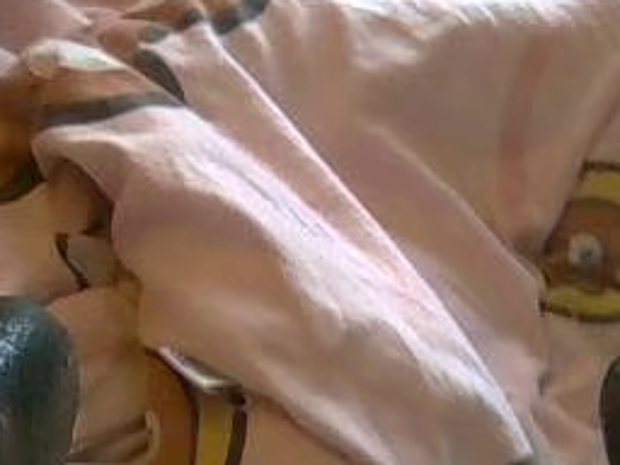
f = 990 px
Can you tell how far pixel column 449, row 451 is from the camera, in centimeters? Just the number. 27.4
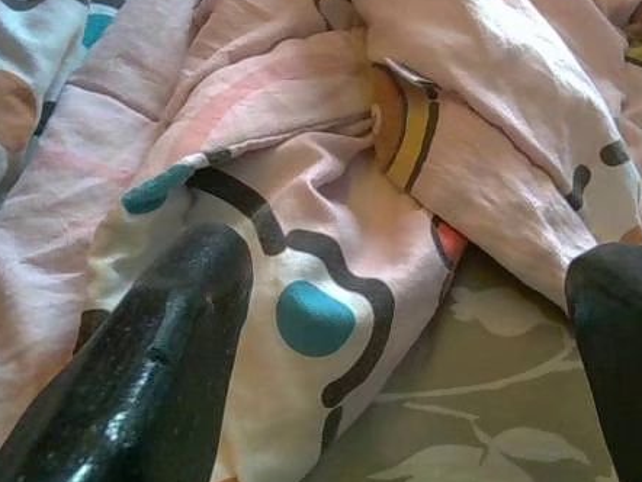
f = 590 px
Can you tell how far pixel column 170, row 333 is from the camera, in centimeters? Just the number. 6.8
